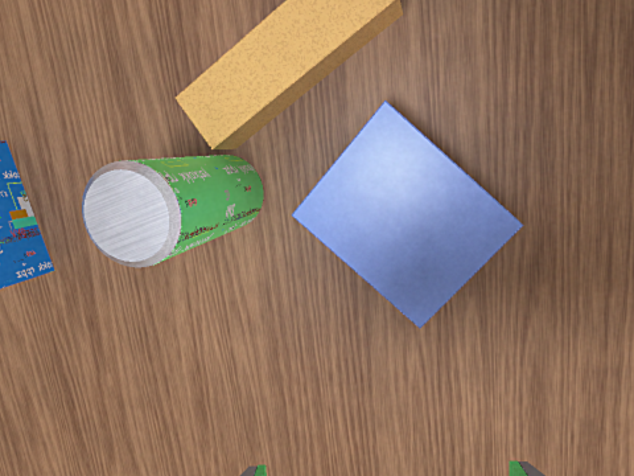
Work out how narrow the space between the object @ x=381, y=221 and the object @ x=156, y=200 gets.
roughly 3.2 centimetres
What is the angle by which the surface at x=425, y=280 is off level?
roughly 0°
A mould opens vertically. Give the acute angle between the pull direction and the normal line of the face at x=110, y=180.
roughly 1°
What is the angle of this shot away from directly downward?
roughly 16°
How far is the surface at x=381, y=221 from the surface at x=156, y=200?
roughly 13.5 centimetres
